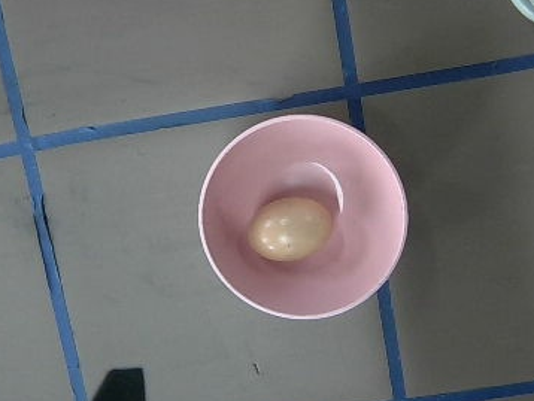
Measured across, the bowl at [360, 260] comes to 0.135 m.
The width of the egg at [291, 228] is 0.058 m.
From where the picture was taken, the egg at [291, 228] is about 0.463 m away.
The bowl at [360, 260] sits 0.472 m from the camera.
